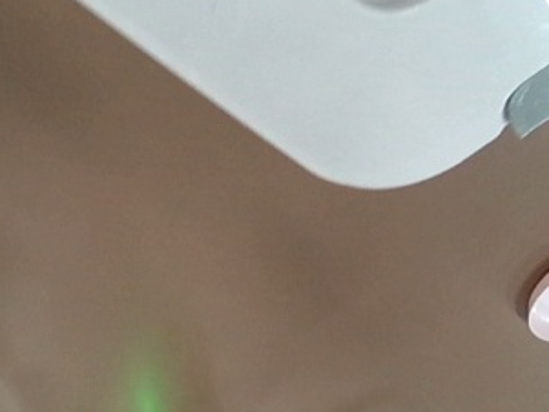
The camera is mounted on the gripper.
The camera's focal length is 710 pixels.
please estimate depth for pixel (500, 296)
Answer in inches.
About 30.8 inches
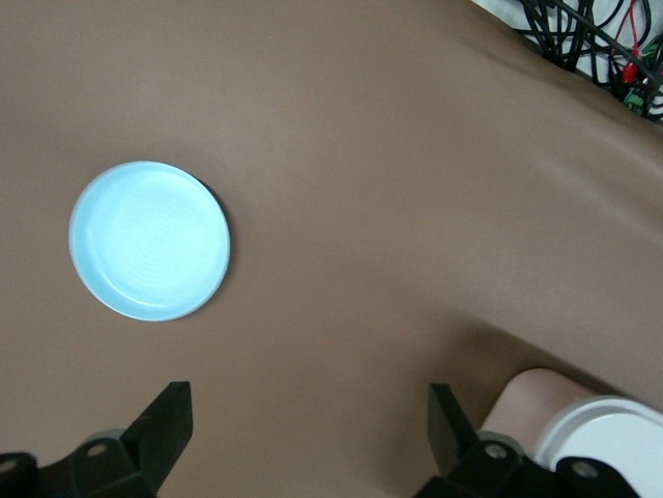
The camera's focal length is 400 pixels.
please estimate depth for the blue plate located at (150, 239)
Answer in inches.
About 18.7 inches
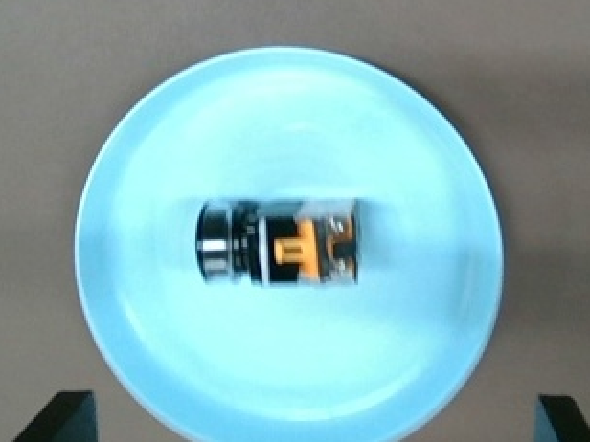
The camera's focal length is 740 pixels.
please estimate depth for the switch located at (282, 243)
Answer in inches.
About 12.0 inches
